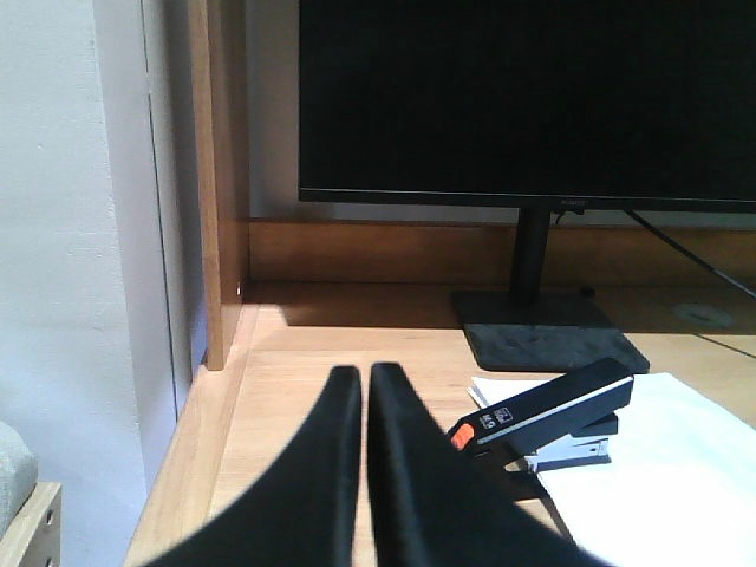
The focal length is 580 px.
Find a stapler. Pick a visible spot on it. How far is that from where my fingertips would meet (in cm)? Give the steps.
Where the fingertips would meet: at (364, 404), depth ≈ 12.0 cm
Stapler: at (558, 424), depth ≈ 40.7 cm
Ahead = object depth - fingertip depth = 40.7 - 12.0 = 28.7 cm
Right of the fingertips ≈ 13.5 cm
Down from the fingertips ≈ 8.5 cm
Total distance = √(ahead² + right² + down²) = √(28.7² + 13.5² + 8.5²) = 32.8 cm
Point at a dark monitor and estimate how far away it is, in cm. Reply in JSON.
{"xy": [539, 106], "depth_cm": 54.1}
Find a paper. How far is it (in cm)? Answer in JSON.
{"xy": [673, 499], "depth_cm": 39.4}
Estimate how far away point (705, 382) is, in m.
0.533
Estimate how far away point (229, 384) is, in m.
0.511
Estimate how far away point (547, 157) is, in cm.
55.6
